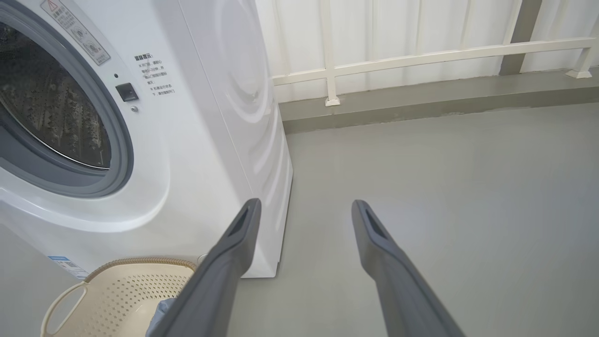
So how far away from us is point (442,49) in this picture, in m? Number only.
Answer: 0.946
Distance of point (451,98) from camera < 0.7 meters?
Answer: No.
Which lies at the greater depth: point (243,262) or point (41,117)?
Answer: point (41,117)
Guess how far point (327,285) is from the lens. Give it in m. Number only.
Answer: 0.496
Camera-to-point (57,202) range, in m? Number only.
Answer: 0.434
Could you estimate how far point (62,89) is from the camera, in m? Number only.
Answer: 0.498
